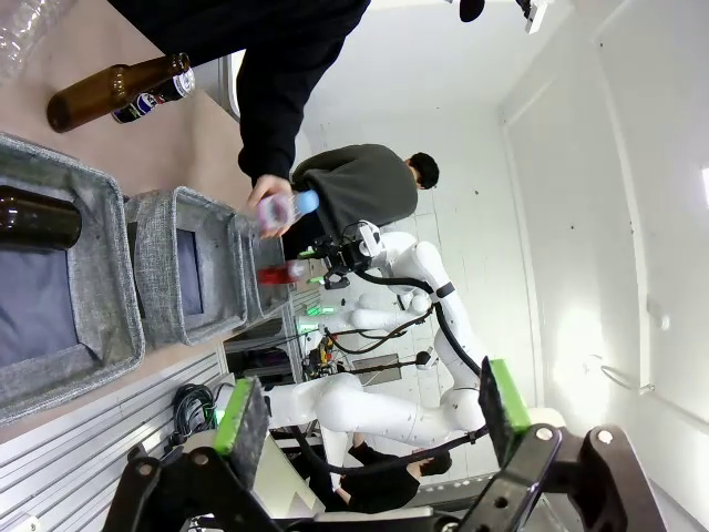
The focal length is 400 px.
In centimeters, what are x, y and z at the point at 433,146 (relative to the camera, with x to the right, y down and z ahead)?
(80.7, -129.0, 395.0)

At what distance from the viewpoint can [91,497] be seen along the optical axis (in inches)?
18.87

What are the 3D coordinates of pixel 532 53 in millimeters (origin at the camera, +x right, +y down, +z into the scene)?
(1369, -1689, 2582)

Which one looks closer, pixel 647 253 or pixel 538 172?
pixel 647 253

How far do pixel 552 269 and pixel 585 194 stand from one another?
998 mm

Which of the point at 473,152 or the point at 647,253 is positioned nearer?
the point at 647,253

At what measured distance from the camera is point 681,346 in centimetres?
166.6

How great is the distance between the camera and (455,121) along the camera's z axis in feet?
12.795

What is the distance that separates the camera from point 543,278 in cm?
361.6

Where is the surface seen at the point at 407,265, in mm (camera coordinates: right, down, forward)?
(134, -18, 1036)

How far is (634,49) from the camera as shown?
1.527m

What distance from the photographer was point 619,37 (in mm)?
1605

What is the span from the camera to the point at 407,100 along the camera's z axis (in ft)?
11.446

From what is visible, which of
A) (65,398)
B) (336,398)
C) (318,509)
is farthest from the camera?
(318,509)

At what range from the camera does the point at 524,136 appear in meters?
3.362

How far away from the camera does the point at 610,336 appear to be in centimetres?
245.4

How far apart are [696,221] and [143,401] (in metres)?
2.275

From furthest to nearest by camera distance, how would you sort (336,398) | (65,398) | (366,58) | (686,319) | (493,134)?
1. (493,134)
2. (366,58)
3. (686,319)
4. (336,398)
5. (65,398)

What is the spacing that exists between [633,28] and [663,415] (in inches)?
88.06

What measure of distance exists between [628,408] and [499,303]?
6.203 feet

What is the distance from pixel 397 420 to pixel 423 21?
2.341m

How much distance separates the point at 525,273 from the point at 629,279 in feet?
5.873

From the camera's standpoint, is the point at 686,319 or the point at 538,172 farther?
the point at 538,172
